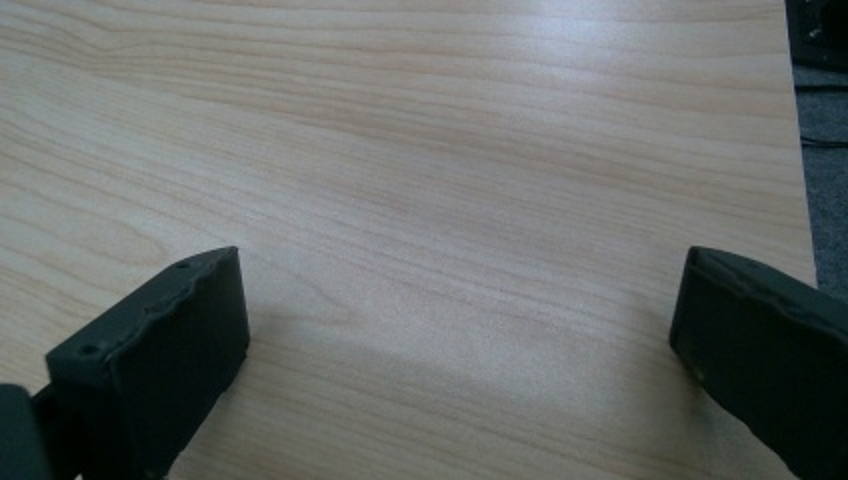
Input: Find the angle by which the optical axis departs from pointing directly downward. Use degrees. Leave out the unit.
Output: 26
